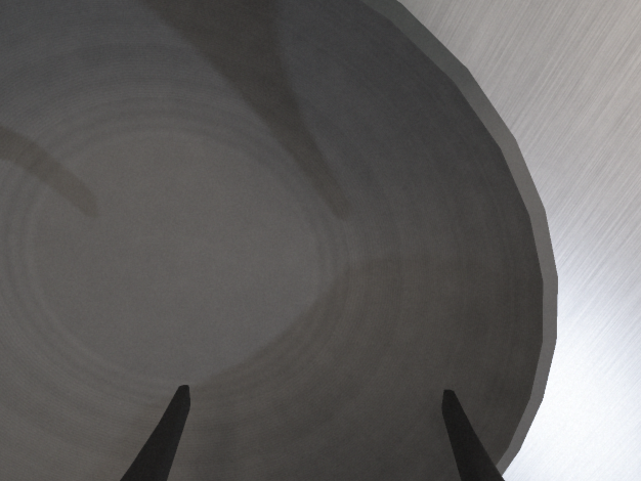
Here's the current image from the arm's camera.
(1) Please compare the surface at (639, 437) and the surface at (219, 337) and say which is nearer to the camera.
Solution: The surface at (219, 337).
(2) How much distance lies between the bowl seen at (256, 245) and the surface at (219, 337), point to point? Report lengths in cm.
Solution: 3.3 cm.
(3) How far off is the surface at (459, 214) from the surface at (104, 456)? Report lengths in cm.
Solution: 12.9 cm.
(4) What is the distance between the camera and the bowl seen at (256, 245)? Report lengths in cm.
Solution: 16.0 cm.
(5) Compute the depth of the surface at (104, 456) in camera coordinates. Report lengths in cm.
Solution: 17.7 cm.
